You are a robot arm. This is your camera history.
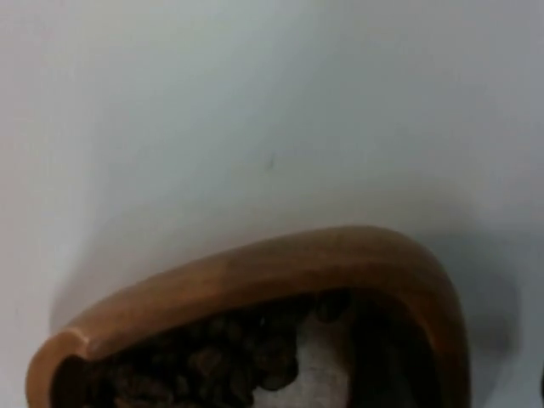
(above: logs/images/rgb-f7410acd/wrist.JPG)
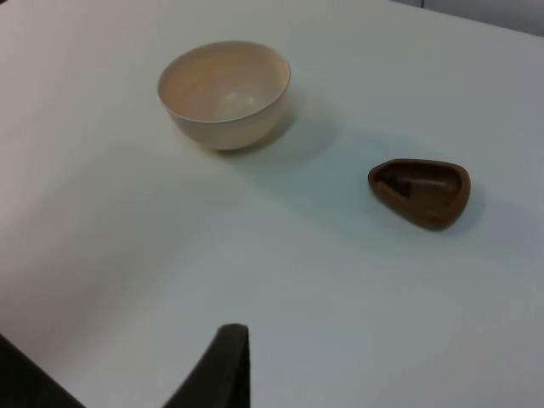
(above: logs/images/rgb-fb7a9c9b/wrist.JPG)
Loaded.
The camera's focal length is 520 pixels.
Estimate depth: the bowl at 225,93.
approximately 0.630 m
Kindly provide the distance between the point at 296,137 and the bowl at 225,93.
approximately 0.110 m
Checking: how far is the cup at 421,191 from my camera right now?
approximately 0.509 m
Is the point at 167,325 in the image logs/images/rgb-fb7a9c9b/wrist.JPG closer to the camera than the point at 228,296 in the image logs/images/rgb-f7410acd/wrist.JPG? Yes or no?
no
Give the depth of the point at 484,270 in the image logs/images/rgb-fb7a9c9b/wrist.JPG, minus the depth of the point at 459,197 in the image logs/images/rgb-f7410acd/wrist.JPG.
0.331 m
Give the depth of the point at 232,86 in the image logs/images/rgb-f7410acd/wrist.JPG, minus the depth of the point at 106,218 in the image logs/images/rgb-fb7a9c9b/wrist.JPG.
-0.415 m
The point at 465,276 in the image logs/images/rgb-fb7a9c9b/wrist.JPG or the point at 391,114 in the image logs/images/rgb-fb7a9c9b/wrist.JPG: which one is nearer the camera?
the point at 465,276 in the image logs/images/rgb-fb7a9c9b/wrist.JPG
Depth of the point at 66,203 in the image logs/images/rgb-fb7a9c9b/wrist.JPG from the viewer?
approximately 0.552 m
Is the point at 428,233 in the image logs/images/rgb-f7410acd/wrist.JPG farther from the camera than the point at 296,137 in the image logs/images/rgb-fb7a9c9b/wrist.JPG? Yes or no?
no
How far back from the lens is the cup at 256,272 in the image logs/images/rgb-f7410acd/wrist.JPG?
approximately 0.105 m
